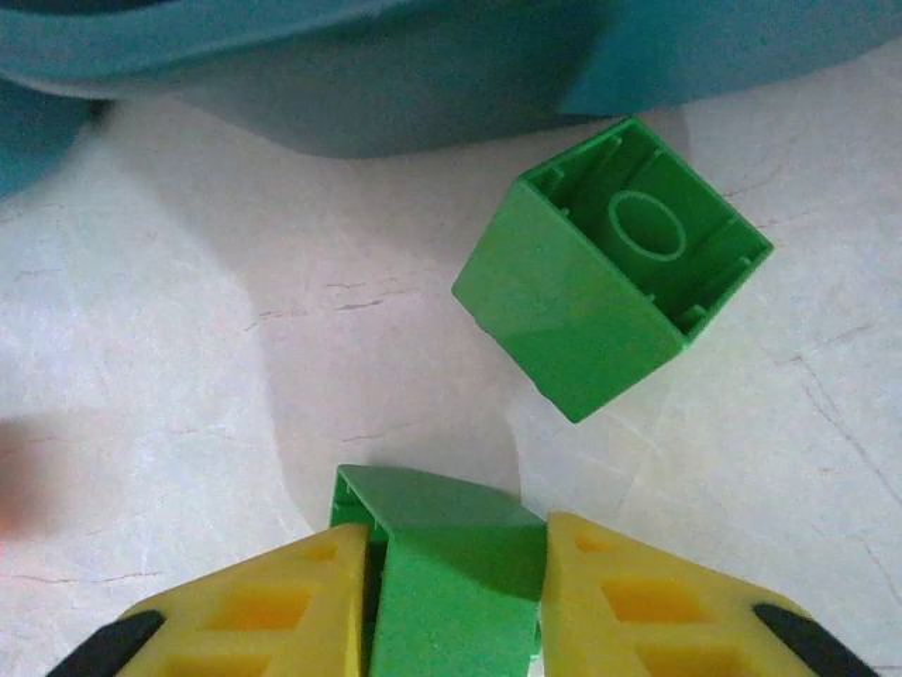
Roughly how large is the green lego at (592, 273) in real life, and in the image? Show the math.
Actual span ≈ 4.0 cm
Endpoints: (513, 358), (691, 169)
Span in the image = √((691 - 513)² + (358 - 169)²) = 260 px
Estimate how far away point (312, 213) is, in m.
0.12
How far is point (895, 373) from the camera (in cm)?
9.0
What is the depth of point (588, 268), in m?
0.07
